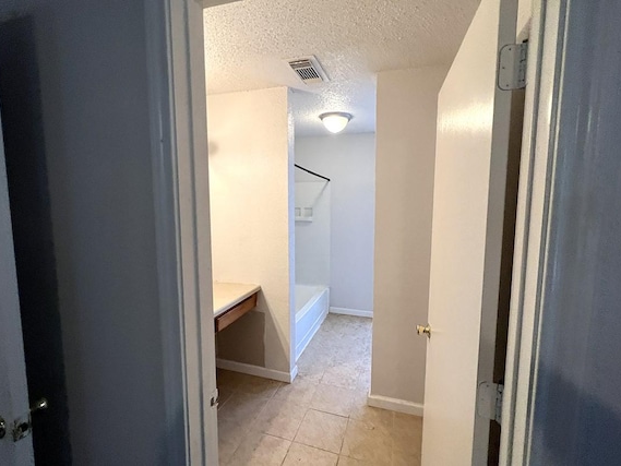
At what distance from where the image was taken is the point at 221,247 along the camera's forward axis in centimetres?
240

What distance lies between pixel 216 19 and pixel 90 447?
1735 mm

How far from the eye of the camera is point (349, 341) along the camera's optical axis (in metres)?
3.04

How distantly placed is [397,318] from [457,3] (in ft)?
5.85

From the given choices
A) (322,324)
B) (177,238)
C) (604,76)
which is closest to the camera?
(604,76)

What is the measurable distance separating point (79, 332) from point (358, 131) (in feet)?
11.0

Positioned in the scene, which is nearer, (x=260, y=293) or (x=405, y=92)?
(x=405, y=92)

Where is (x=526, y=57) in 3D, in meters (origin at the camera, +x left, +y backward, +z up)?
(-0.43, -0.53, 0.35)

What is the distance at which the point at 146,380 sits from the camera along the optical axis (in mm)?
765

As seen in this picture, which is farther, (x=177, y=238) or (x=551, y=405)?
(x=177, y=238)

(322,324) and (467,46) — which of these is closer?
(467,46)

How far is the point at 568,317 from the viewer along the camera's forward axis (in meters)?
0.43

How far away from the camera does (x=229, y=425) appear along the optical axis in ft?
6.20

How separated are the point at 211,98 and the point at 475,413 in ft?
8.27

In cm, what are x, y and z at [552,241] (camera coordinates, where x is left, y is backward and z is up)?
(-40, -44, -1)

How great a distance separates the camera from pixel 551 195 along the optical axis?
0.43 metres

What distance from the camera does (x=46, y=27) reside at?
76 cm

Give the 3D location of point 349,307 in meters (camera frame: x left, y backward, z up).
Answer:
(-0.55, -3.82, -1.03)

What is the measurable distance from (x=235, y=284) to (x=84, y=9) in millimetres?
1931

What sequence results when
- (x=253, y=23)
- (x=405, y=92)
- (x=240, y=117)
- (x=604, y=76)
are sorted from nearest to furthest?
1. (x=604, y=76)
2. (x=253, y=23)
3. (x=405, y=92)
4. (x=240, y=117)

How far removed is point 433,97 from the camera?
1771 mm

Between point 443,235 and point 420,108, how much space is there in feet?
3.75

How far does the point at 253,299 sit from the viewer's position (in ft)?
7.56
